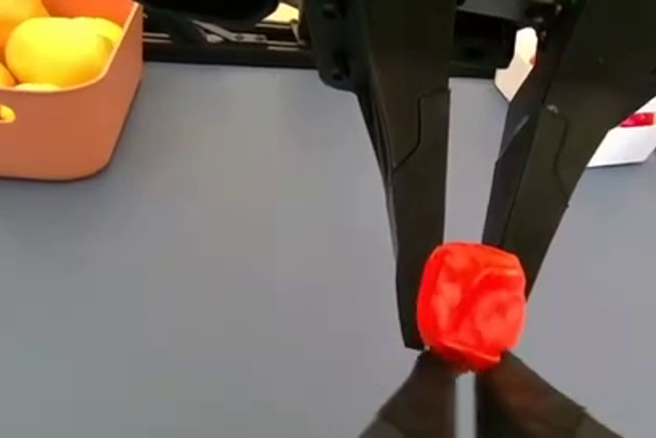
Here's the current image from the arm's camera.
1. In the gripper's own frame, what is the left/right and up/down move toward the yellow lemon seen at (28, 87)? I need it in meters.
You'd move 0.237 m to the left and 0.059 m up.
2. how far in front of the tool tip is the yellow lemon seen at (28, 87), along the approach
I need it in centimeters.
23.7 cm from the fingertips.
